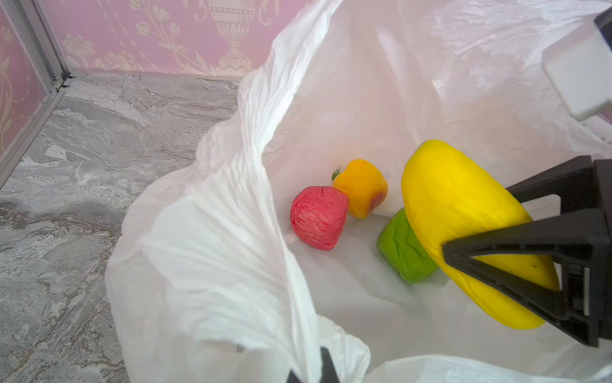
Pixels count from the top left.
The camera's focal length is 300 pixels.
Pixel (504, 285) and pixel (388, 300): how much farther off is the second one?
15.6 centimeters.

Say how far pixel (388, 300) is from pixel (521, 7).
26.4 centimeters.

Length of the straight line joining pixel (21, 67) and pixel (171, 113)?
25.9 centimeters.

